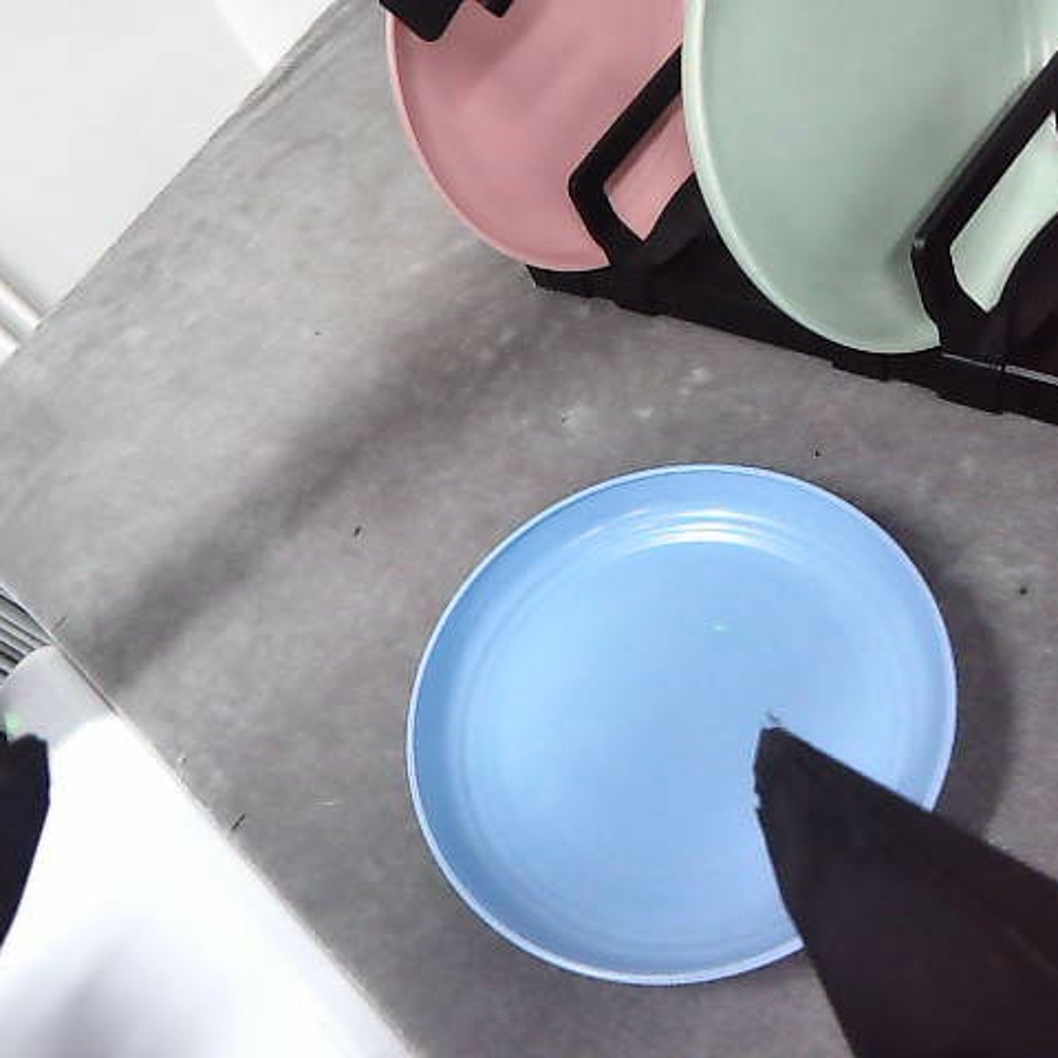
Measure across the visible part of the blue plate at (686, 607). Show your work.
Physical size ≈ 19.7 cm
Edges: (488, 919), (863, 513)
Size in the image = sqrt((863 - 488)^2 + (919 - 513)^2) = 553 px
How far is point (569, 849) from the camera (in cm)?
36.2
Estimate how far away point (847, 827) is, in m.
0.10
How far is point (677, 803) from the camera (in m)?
0.35
